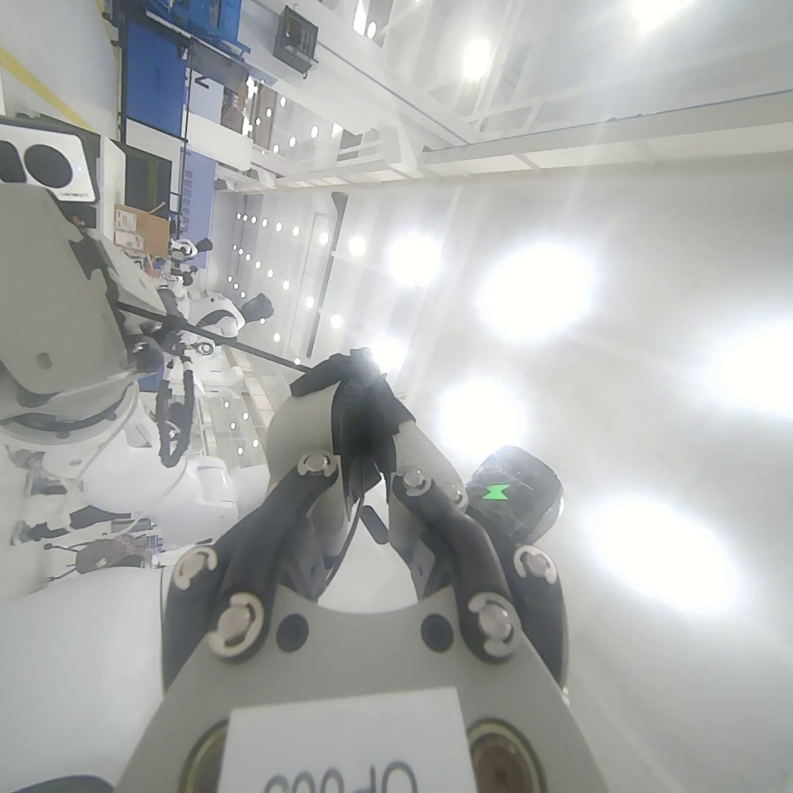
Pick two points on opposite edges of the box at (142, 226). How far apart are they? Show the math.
True span ≈ 23.0 cm
Edges: (136, 251), (146, 212)
Span in the image = sqrt((146 - 136)^2 + (251 - 212)^2) = 40 px
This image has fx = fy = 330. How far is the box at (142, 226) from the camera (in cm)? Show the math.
Depth = focal length * true span / span in the image = 330 * 23.0 / 40 = 189.8 cm
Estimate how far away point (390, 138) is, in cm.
485.5
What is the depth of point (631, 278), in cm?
310.1
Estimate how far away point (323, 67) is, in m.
4.253
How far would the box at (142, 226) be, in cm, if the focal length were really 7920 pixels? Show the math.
Depth = focal length * true span / span in the image = 7920 * 23.0 / 40 = 4554.0 cm
